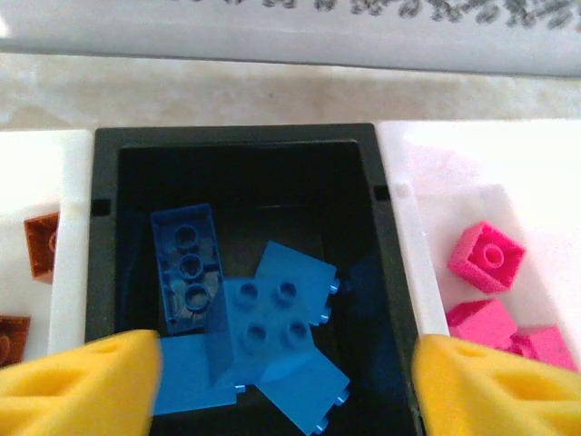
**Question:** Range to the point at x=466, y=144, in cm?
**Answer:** Estimated at 17.4 centimeters.

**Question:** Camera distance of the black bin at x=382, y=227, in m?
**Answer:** Roughly 0.148 meters from the viewpoint.

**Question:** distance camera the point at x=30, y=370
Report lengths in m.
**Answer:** 0.070 meters or so.

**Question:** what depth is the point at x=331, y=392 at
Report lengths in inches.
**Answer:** 6.5 inches or so.

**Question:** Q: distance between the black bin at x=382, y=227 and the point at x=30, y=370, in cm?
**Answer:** About 12.3 centimeters apart.

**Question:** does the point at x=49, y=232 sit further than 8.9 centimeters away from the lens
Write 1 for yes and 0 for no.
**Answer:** 1

